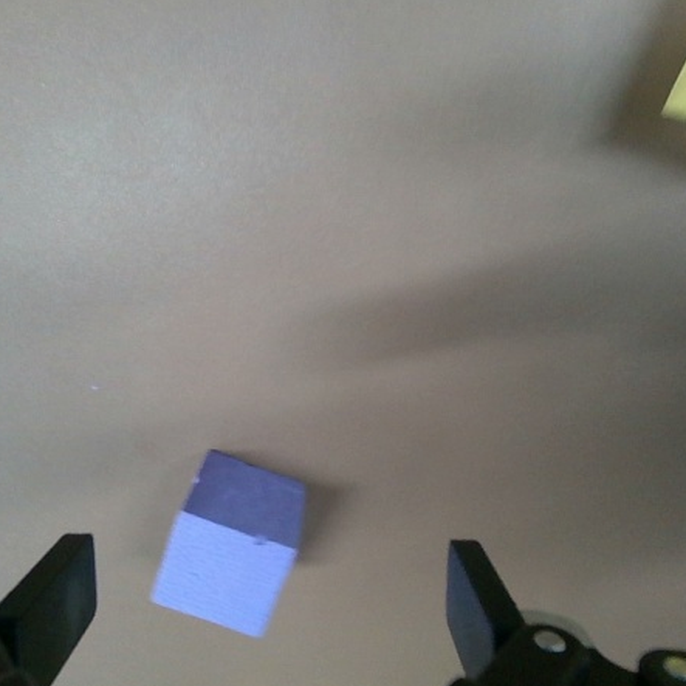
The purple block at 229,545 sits 0.127 m from the gripper's fingertips.
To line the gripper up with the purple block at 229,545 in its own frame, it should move 0.028 m left and 0.043 m down.
